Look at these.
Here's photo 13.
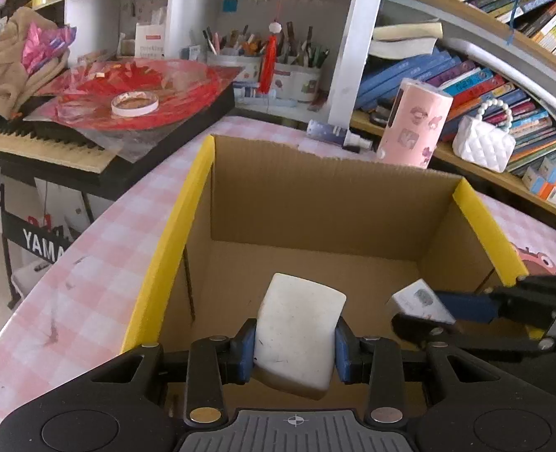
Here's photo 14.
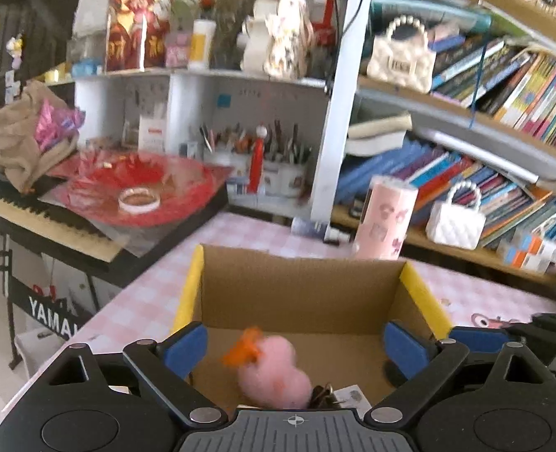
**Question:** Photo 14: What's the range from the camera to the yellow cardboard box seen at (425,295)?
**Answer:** 290 mm

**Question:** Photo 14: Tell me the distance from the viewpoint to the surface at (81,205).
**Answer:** 489 mm

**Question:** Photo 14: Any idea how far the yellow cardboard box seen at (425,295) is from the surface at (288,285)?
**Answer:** 149 mm

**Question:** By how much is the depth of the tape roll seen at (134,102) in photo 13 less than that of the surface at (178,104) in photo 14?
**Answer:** 288 mm

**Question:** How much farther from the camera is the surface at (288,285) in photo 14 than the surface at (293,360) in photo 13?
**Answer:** 222 mm

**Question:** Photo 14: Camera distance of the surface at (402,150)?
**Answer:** 623 mm

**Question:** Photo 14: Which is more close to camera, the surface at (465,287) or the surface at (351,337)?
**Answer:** the surface at (351,337)

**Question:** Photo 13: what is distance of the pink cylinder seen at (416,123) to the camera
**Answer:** 395 mm

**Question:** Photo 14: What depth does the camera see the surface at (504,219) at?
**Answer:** 584 mm

